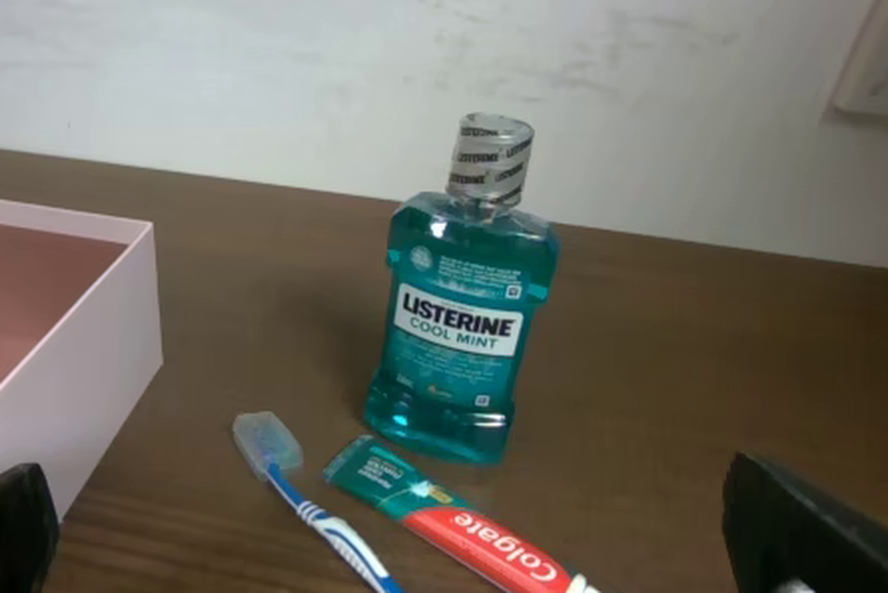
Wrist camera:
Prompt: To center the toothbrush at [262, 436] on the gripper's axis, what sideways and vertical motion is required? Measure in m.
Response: left 0.054, down 0.146

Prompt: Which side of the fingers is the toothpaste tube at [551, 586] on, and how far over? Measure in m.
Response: right 0.074

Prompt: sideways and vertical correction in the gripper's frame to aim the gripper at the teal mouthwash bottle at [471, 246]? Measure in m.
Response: right 0.044, down 0.038

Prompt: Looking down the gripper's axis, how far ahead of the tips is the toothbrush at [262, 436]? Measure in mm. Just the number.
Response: 190

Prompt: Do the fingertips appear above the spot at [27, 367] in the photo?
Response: no

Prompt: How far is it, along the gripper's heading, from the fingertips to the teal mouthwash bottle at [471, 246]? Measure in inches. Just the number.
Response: 7.2

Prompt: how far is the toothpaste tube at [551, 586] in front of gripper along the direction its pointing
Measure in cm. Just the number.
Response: 10.9

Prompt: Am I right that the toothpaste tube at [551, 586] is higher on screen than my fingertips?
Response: no

